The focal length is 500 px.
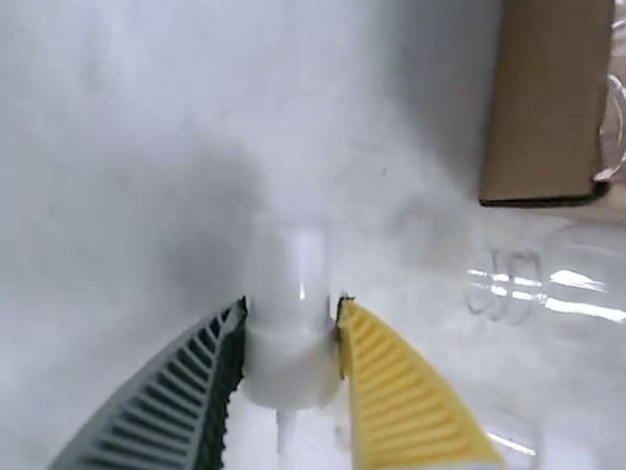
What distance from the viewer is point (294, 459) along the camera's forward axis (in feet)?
0.48

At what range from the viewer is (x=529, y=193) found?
11.9 centimetres

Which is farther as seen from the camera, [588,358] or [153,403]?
[588,358]

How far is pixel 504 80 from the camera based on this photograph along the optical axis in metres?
0.14

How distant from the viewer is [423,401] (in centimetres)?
9.6

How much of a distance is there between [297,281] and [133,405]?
4.4cm

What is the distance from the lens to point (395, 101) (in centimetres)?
14.6

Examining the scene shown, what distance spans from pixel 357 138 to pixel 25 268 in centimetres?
10.0

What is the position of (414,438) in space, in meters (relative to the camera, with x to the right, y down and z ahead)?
(0.018, 0.036, 0.088)

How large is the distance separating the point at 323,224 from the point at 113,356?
0.07 metres

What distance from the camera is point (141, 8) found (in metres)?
0.14

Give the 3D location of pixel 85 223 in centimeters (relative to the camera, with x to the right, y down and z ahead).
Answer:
(-6.3, -0.3, 13.9)

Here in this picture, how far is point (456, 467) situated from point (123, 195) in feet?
0.35

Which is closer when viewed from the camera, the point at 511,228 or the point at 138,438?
the point at 138,438

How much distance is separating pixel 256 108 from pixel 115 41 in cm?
4.2

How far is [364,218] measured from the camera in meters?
0.15

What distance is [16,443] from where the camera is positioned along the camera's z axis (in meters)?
0.14

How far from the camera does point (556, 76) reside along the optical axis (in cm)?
11.3

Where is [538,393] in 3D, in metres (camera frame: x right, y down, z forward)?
(0.067, 0.047, 0.152)

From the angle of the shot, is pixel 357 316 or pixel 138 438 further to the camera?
pixel 357 316

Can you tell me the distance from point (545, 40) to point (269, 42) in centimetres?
7.1
